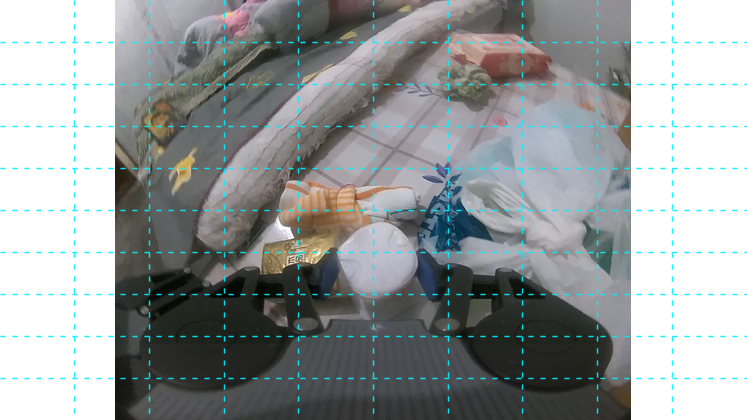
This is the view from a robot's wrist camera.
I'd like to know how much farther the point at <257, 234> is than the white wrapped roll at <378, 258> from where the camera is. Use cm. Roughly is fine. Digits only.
10
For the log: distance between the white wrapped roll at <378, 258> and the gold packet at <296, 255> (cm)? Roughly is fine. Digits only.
9
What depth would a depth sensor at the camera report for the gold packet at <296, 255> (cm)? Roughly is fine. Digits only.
19
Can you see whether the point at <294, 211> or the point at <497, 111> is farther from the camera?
point at <497, 111>
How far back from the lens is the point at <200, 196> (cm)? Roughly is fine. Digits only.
21
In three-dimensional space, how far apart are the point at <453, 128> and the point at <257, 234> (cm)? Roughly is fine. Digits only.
27
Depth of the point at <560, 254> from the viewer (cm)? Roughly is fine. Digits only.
9
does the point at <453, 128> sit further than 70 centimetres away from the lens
no
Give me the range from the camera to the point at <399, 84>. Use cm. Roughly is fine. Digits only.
35
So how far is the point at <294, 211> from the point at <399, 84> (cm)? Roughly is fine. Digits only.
27
